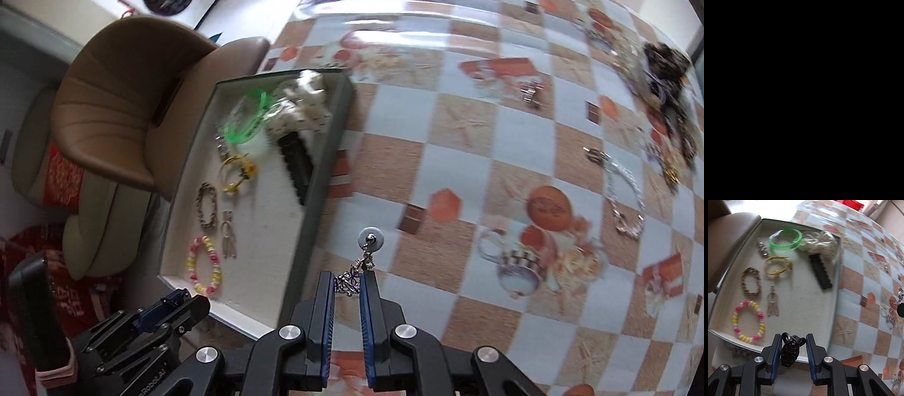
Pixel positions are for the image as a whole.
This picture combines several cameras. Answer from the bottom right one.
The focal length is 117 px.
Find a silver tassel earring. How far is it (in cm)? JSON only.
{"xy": [772, 304], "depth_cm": 21.3}
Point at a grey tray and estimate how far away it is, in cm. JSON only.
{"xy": [836, 291], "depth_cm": 20.8}
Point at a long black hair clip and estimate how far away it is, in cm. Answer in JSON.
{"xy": [820, 274], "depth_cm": 23.7}
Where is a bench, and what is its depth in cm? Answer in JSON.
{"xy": [869, 318], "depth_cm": 23.6}
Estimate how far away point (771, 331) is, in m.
0.203
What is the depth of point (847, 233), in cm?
30.3
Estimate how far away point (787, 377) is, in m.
0.184
